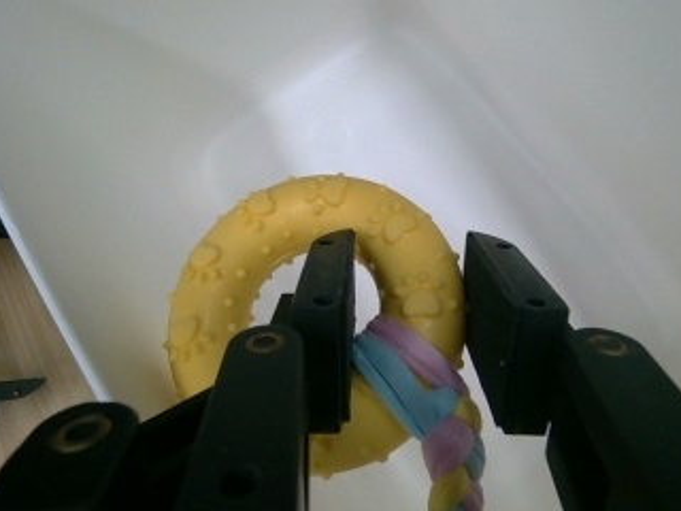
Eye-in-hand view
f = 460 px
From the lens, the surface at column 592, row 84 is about 17.6 centimeters away.
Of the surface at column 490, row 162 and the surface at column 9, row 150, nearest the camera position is the surface at column 9, row 150.
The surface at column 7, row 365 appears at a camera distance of 25.2 centimeters.
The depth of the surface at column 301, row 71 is 24.9 centimeters.
